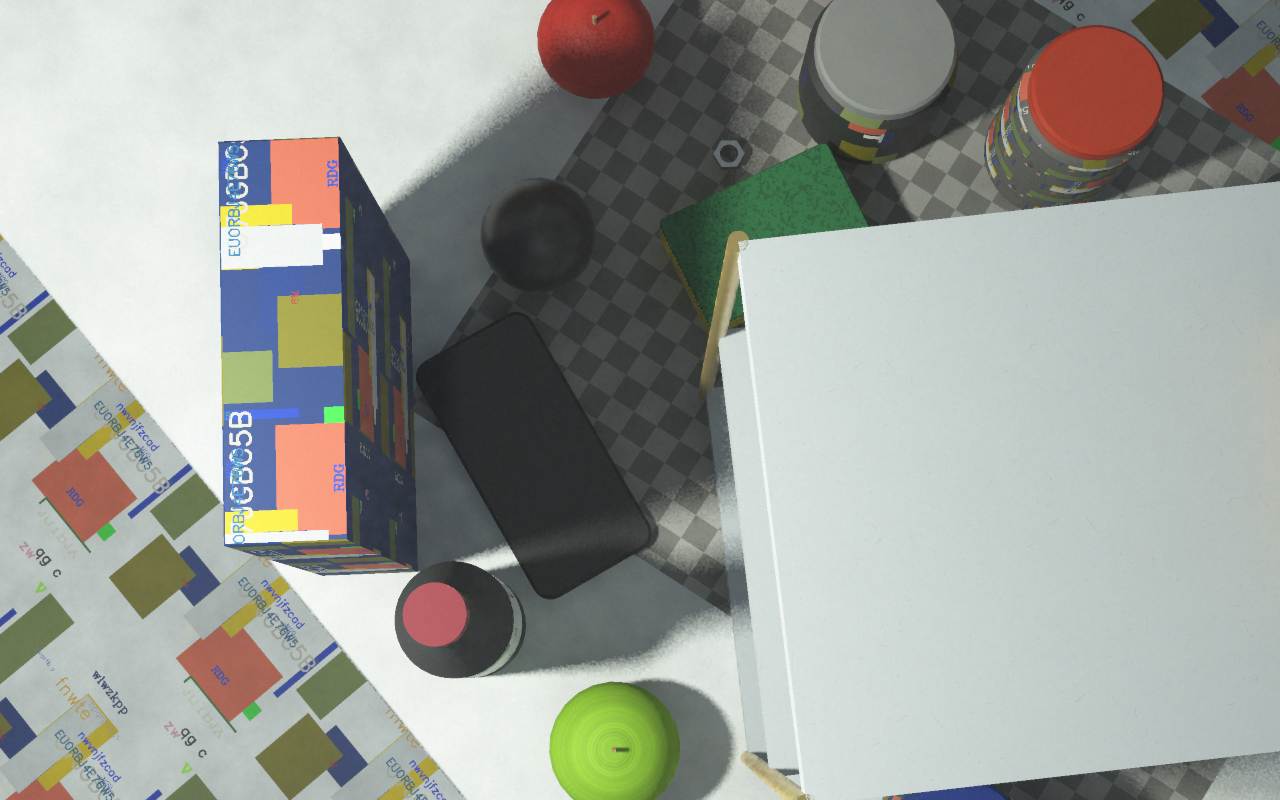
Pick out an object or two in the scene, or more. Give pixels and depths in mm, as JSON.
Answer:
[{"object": "box", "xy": [314, 363], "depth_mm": 930}]

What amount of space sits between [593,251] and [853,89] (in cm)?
17.8

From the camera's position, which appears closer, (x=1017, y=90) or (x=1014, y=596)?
(x=1014, y=596)

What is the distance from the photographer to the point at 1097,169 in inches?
43.71

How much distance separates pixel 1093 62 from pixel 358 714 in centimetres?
101.8

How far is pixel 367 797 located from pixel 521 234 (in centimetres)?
83.8

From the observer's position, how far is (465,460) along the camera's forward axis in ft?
3.947

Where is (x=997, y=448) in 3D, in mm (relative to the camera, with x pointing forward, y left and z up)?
(780, -135, -18)

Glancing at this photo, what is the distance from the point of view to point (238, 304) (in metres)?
0.933

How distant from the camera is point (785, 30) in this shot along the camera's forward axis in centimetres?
124.5

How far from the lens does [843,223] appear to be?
1194 mm

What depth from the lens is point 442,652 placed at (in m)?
1.025

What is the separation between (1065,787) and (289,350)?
0.535 metres

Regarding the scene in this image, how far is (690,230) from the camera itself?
1.193 m

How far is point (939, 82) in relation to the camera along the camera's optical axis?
1.132m

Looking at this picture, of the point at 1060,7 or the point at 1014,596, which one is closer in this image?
the point at 1014,596

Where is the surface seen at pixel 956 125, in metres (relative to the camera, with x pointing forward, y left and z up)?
(1.237, -0.189, 0.164)

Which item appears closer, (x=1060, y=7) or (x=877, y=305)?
(x=877, y=305)
